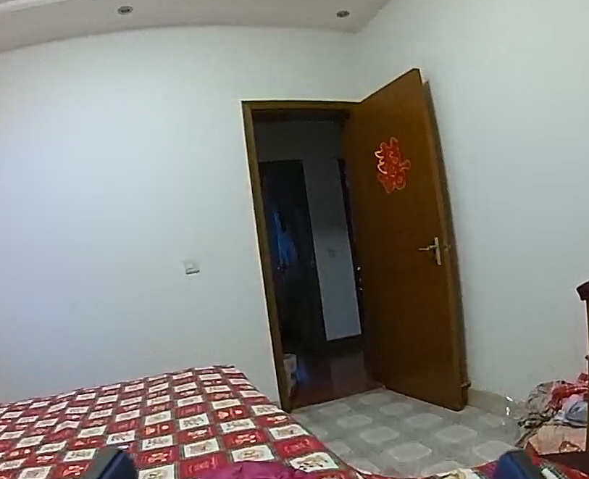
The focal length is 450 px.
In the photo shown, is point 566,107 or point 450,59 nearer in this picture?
point 566,107

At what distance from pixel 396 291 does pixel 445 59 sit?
1.561 metres

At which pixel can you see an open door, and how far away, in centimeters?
[405,238], 284.6 centimeters

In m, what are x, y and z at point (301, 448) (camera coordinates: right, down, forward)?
(0.012, 0.415, 0.821)

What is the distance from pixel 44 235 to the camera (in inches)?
89.21

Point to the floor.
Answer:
(421, 435)

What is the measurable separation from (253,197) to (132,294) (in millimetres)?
947

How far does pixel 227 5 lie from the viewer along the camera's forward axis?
2.679m

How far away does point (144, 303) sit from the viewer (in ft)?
8.069

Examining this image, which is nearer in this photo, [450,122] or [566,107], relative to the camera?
[566,107]

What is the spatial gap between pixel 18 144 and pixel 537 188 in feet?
9.166

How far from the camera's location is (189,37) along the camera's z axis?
2.737m

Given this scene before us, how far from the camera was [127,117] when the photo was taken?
8.314 feet

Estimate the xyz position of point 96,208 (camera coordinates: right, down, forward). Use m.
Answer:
(-1.135, -0.217, 2.407)

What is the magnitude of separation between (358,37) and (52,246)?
258.1 cm

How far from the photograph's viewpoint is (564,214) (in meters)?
1.770

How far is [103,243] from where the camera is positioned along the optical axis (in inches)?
94.62

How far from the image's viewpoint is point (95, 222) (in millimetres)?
2396

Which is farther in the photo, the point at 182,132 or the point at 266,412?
the point at 182,132
